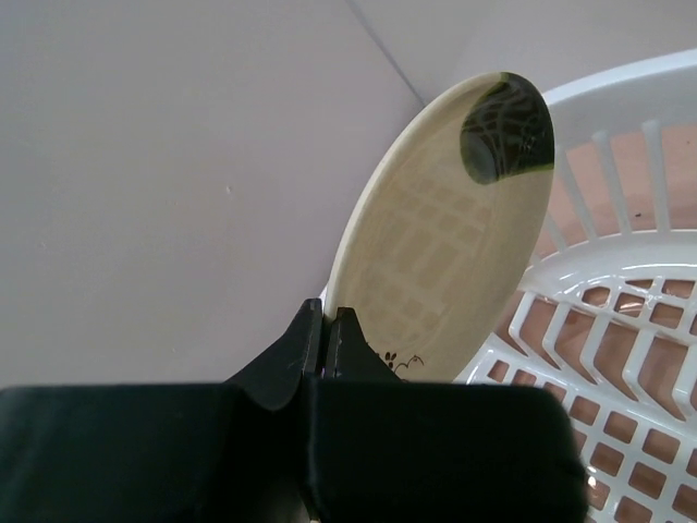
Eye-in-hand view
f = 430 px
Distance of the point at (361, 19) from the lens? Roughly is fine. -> From the look of it, the point at (361, 19) is 425 mm from the camera.
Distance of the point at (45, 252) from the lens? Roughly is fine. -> From the look of it, the point at (45, 252) is 298 mm from the camera.
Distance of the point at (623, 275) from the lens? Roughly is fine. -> From the look of it, the point at (623, 275) is 301 mm from the camera.
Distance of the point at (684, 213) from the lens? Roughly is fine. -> From the look of it, the point at (684, 213) is 255 mm from the camera.
